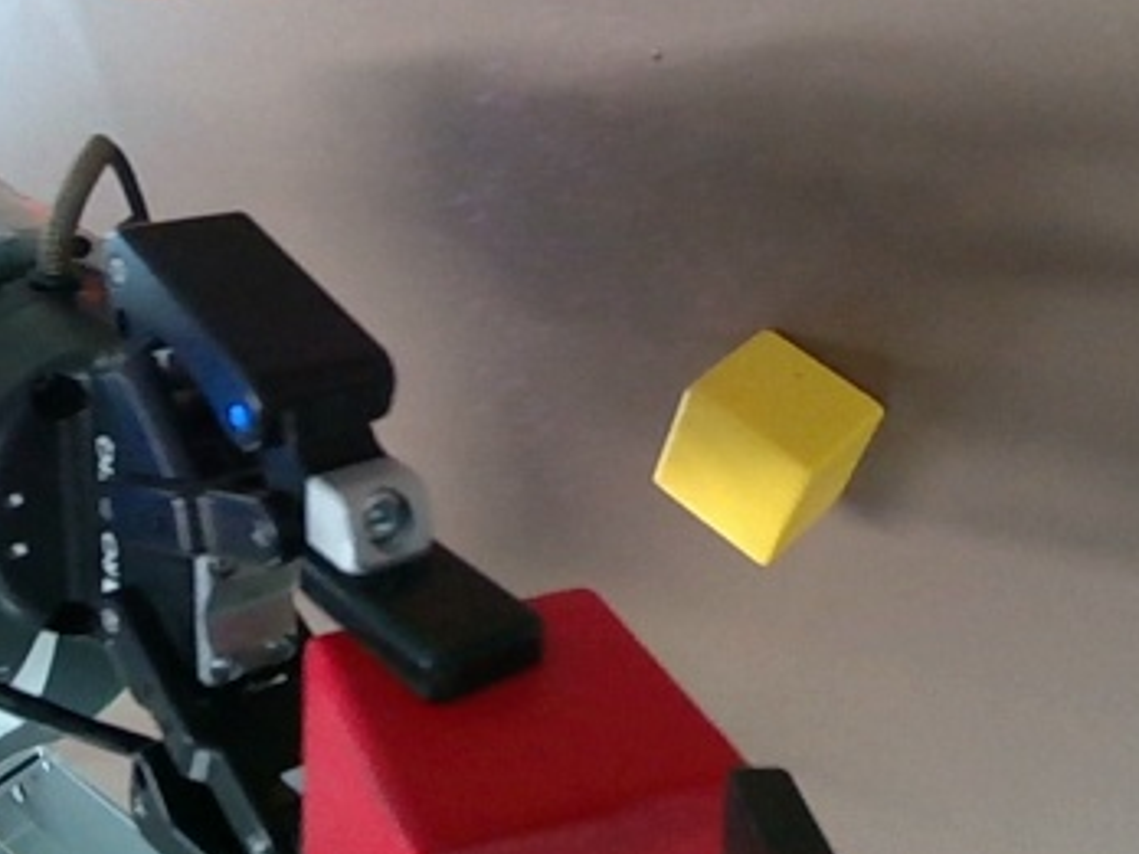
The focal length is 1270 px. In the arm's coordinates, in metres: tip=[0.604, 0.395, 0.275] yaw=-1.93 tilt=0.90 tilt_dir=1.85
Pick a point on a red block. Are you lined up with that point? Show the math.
Red block: pixel (515, 842)
Where the gripper would land, going straight down: (395, 766)
Error right in the image ≈ 0.018 m
Error up in the image ≈ -0.004 m
Image right, in the arm's axes = (cos(yaw), sin(yaw)) = (cos(-1.93), sin(-1.93)) = (-0.352, -0.936)
Image up, in the arm's axes = (-sin(yaw), cos(yaw)) = (0.936, -0.352)
Move = error right × image right + error up × image up = 0.018 × (-0.352, -0.936) + (-0.004) × (0.936, -0.352) = (-0.010, -0.015) m
New position = tip + move = (0.604, 0.395) + (-0.010, -0.015) = (0.594, 0.380) m
Distance to move = √((-0.010)² + (-0.015)²) = 0.018 m
Lined up (within 0.02 m)? 0.018 < 0.02, so yes
